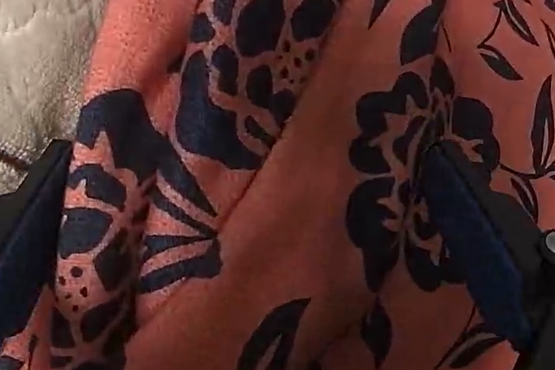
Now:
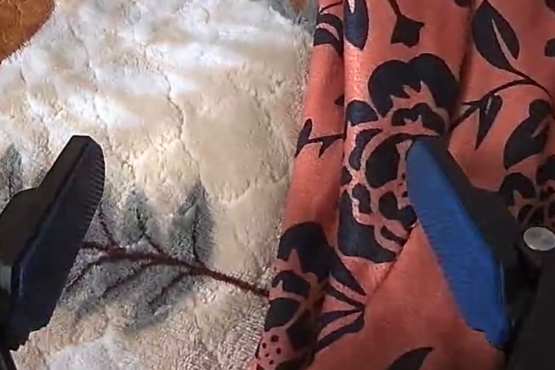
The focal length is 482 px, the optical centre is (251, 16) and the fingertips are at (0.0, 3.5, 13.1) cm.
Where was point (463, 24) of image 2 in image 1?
out of view
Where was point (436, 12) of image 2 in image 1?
out of view
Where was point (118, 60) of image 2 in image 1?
out of view
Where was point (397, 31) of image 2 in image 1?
out of view
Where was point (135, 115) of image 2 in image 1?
out of view
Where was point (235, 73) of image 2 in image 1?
out of view
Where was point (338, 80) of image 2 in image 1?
out of view
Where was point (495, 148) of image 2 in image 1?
[392, 33]
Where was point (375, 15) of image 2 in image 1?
out of view
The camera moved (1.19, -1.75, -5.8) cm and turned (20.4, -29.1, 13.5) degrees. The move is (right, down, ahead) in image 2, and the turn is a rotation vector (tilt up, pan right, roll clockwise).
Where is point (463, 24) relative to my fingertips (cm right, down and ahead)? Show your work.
Same point in image 1: out of view, so can't triangulate
Depth: about 16.1 cm
Right of the camera: about 7.6 cm
Down from the camera: about 0.3 cm
From the fingertips = (right, down, depth) - fingertips = (7.6, 0.3, 16.1) - (0.0, 3.5, 13.1) = (7.6, -3.2, 3.0) cm
Between the fingers? no
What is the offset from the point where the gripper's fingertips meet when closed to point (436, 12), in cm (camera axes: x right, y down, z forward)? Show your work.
Same point in image 1: out of view, so can't triangulate
Depth: about 16.2 cm
Right of the camera: about 6.6 cm
Down from the camera: about -0.2 cm
From the fingertips = (right, down, depth) - fingertips = (6.6, -0.2, 16.2) - (0.0, 3.5, 13.1) = (6.6, -3.7, 3.1) cm
Between the fingers? no
